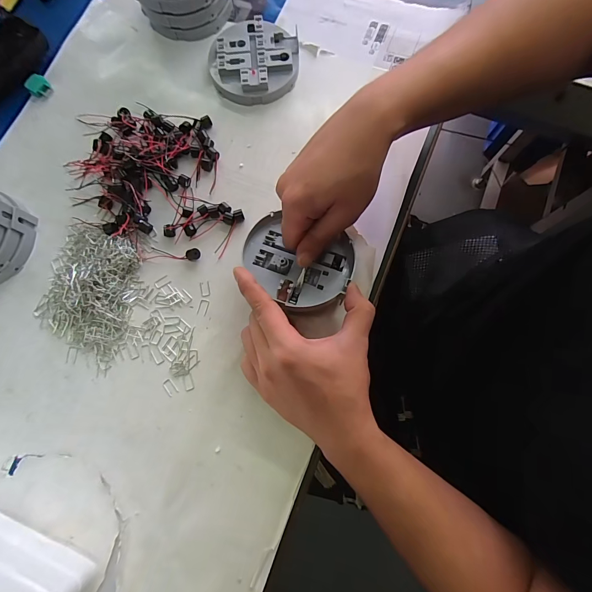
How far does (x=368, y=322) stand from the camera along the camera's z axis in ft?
0.86

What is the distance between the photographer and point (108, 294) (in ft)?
1.02

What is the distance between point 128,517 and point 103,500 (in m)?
0.03

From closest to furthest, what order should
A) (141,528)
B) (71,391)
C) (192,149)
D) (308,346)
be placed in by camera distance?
1. (308,346)
2. (141,528)
3. (71,391)
4. (192,149)

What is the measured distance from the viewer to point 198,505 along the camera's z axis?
0.904 feet

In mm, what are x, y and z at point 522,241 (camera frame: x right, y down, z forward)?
(282, -67, 397)

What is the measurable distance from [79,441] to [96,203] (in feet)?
0.78

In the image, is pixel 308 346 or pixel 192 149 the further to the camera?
pixel 192 149

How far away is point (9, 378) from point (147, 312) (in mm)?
142

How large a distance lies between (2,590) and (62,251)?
0.899 feet

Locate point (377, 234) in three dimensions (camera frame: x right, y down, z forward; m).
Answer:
(0.083, -0.063, 0.327)

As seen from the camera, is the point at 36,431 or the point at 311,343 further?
the point at 36,431

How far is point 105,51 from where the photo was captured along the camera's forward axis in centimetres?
39.0

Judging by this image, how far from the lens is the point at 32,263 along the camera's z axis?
0.33 meters

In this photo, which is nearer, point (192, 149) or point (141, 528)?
point (141, 528)

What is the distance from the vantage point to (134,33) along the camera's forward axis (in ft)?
1.29

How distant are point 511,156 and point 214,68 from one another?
1028 mm

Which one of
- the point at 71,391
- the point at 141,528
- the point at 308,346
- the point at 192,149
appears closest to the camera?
the point at 308,346

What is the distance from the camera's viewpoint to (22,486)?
0.28 m

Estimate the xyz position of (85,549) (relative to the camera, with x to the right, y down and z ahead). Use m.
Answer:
(-0.178, 0.214, 0.269)

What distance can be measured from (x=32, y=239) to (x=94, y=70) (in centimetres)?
21.9

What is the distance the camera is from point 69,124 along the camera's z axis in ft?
1.20

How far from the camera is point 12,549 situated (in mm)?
239
